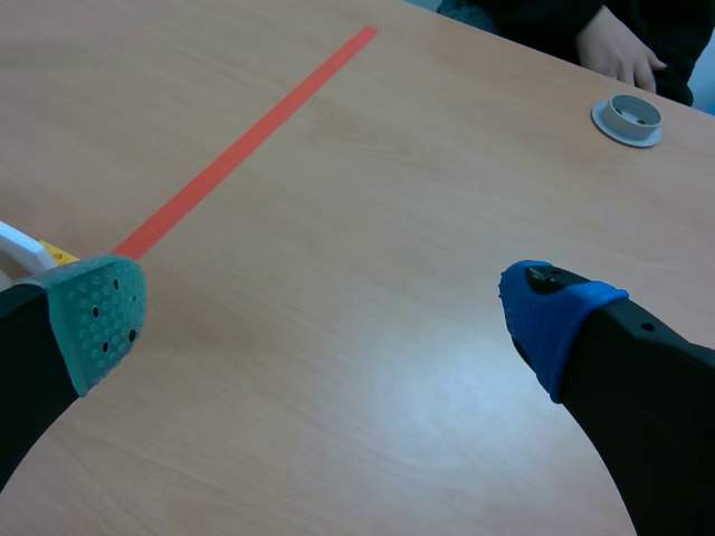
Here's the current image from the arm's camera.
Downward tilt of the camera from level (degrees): 56
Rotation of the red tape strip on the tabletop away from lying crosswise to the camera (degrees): 62
